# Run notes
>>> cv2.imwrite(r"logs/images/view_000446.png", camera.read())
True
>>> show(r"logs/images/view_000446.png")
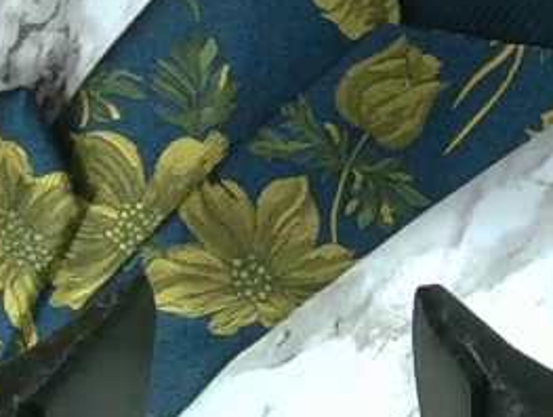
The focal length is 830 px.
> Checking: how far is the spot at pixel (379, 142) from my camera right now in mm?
154 millimeters
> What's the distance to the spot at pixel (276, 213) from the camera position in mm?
163 millimeters
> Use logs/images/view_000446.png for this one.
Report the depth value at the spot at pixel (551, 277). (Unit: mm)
168 millimeters
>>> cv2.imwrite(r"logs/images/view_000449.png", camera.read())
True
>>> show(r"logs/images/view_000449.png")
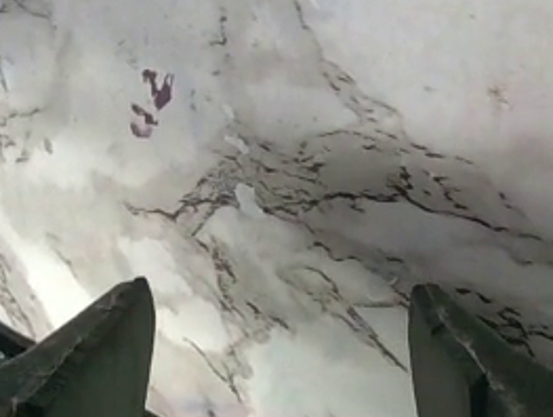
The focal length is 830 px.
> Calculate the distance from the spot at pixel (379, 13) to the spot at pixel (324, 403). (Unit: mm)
85 millimeters
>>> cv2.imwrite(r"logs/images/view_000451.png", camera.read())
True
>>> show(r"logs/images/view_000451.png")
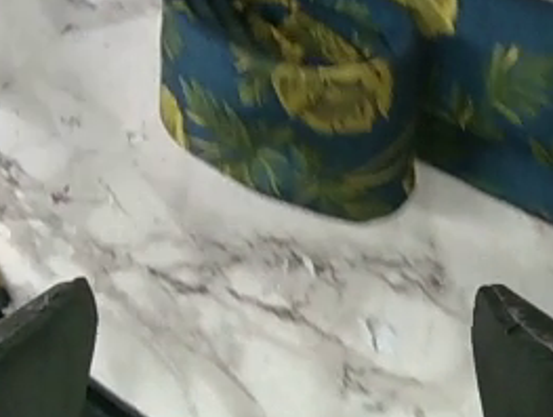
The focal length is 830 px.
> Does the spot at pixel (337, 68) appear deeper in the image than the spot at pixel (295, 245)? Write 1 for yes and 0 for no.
0
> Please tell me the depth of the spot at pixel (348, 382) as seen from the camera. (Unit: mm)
252 millimeters
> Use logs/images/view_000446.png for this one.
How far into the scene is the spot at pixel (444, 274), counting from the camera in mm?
171 millimeters
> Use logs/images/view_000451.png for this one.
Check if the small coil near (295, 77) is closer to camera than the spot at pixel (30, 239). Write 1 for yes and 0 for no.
1
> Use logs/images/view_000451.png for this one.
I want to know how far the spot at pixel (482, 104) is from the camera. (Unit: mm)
183 millimeters
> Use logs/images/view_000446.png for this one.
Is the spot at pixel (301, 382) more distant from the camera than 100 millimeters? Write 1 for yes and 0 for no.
1
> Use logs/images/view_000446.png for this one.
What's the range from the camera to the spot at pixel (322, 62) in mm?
150 millimeters
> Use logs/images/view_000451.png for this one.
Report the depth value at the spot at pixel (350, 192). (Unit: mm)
185 millimeters
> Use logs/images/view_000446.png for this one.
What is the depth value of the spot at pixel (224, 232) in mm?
166 millimeters
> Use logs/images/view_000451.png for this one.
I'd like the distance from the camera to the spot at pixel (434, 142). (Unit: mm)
201 millimeters
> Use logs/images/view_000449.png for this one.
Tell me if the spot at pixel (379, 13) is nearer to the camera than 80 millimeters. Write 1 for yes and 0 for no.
0
